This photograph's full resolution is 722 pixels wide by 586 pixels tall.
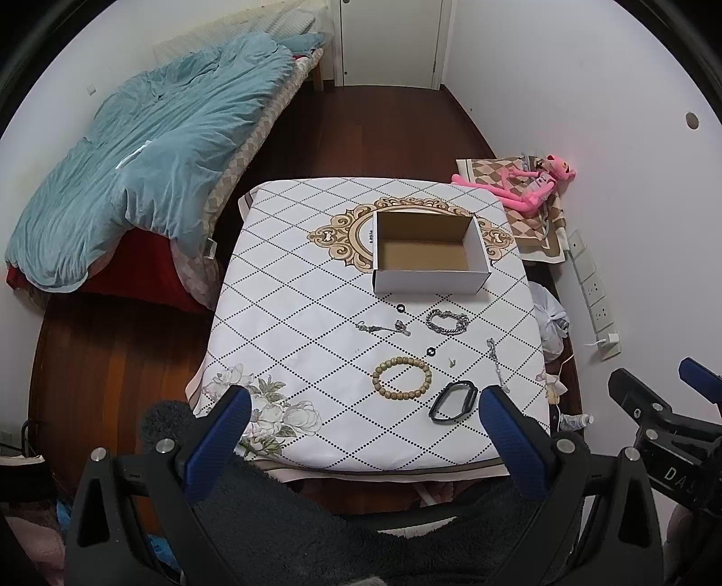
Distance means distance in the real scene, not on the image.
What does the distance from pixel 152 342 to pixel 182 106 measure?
0.951 meters

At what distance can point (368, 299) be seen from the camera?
451 mm

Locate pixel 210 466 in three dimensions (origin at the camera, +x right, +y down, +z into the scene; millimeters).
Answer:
(-51, 53, 70)

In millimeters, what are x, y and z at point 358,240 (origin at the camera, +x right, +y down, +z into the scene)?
(-10, -122, 504)

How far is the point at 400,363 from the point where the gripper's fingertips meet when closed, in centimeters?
28.0

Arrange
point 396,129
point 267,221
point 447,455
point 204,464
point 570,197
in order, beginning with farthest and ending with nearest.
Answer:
point 396,129, point 570,197, point 267,221, point 447,455, point 204,464

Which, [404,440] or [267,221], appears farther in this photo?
[267,221]

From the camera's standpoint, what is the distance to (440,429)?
359mm

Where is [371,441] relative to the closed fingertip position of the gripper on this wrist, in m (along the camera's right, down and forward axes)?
(0.011, 0.152, 0.222)

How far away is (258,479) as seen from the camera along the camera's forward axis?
303 millimetres

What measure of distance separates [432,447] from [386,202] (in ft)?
1.538

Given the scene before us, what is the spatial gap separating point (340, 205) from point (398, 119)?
4.867 ft

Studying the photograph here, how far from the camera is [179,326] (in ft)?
2.972

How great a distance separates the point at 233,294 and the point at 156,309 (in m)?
0.806

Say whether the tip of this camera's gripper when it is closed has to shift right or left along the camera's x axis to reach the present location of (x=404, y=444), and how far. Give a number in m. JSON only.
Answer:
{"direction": "right", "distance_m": 0.058}

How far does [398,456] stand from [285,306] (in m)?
0.291

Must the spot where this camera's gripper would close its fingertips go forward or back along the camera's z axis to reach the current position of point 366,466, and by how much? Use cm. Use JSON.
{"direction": "forward", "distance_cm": 20.7}

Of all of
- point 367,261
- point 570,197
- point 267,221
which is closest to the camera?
point 367,261

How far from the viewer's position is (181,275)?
57.0 cm

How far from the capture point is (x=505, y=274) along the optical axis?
0.476m

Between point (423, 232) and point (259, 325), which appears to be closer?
point (259, 325)

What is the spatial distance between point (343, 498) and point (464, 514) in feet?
1.536

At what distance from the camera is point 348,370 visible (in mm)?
399

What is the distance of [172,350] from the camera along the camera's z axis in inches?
33.99

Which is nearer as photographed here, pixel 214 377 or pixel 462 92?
pixel 214 377

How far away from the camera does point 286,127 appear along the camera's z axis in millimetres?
1509

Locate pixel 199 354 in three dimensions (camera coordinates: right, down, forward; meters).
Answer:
(-0.593, 0.175, 0.861)
